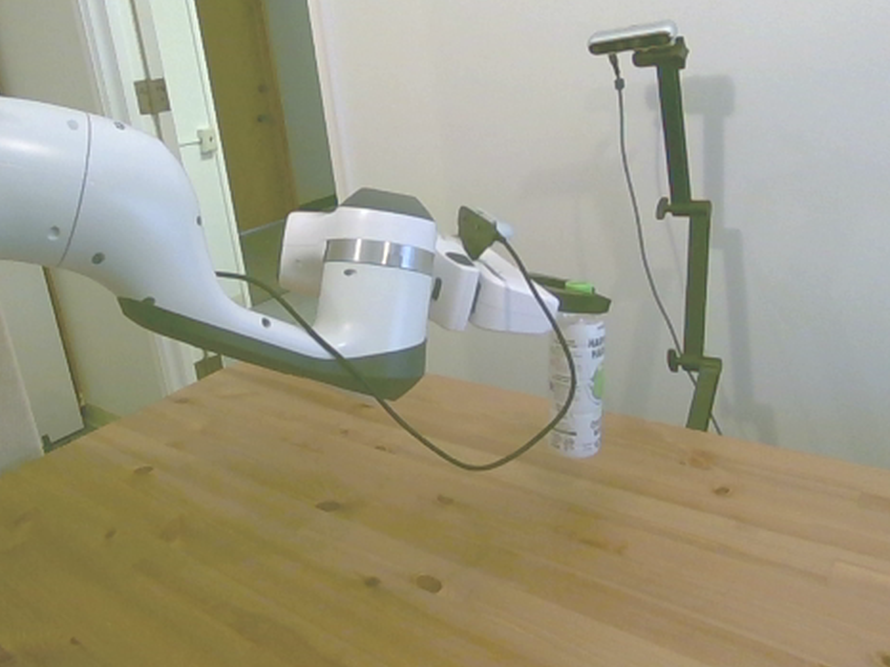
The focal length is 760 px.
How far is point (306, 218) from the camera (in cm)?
70.7
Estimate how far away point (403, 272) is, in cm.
62.5
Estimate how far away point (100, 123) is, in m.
0.50
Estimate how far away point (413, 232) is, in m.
0.63
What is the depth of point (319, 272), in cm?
70.0
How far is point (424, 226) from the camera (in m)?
0.64
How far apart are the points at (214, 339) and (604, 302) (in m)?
0.43
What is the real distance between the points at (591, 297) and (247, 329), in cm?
38.9
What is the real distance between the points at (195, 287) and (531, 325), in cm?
31.7
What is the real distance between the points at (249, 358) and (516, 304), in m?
0.25
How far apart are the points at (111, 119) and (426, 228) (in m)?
0.27
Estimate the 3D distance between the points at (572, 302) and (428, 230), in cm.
21.7
